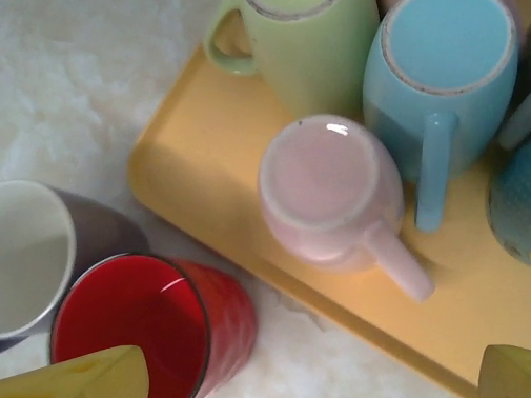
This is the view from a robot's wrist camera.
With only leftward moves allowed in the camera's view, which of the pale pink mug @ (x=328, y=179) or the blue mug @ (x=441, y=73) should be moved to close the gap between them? The blue mug.
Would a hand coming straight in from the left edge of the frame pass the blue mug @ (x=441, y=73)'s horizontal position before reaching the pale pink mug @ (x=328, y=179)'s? No.
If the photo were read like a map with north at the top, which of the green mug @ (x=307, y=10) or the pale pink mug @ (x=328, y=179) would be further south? The pale pink mug.
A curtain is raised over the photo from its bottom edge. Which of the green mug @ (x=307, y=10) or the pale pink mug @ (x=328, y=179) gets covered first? The pale pink mug.
